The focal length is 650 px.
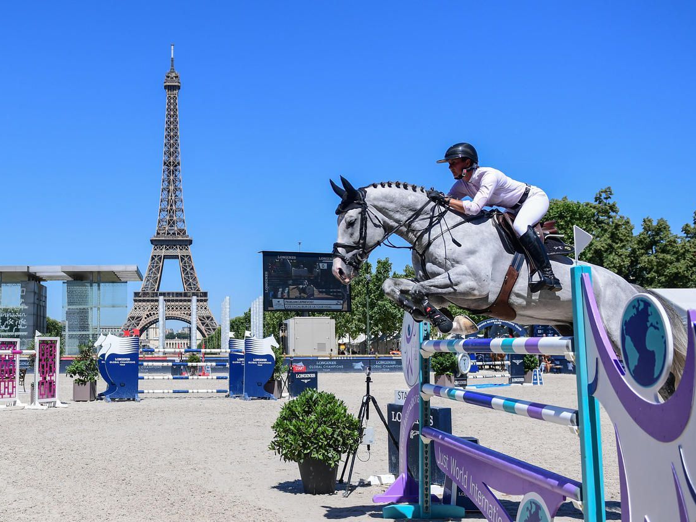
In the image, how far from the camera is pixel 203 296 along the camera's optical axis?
189 ft

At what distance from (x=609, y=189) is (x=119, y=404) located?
1434 inches

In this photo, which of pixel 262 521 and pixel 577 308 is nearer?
pixel 577 308

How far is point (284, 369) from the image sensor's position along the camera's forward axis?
17.8 m

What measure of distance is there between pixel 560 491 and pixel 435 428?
271cm

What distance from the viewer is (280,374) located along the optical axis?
17265mm

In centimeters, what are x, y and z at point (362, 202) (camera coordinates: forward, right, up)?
(463, 10, 41)

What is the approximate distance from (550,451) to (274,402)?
29.8ft

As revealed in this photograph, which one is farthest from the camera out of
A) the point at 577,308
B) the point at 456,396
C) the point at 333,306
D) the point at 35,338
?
the point at 333,306

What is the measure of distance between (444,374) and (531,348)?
16.0m

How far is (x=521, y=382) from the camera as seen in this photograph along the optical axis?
68.7 feet

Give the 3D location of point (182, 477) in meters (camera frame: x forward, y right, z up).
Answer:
(6.73, -1.69, -2.22)

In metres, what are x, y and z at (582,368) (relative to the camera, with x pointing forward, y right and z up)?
(2.69, 0.98, -0.45)

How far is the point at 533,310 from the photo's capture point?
4.35 metres

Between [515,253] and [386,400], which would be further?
[386,400]

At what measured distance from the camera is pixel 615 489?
6.08m

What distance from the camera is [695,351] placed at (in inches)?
74.0

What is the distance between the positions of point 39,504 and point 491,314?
4.02 metres

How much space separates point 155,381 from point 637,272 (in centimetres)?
2969

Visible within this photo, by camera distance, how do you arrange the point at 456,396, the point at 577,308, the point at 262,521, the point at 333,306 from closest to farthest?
the point at 577,308 < the point at 456,396 < the point at 262,521 < the point at 333,306

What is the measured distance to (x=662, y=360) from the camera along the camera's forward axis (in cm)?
209

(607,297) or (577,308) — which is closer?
(577,308)

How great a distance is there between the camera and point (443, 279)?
4.17 metres
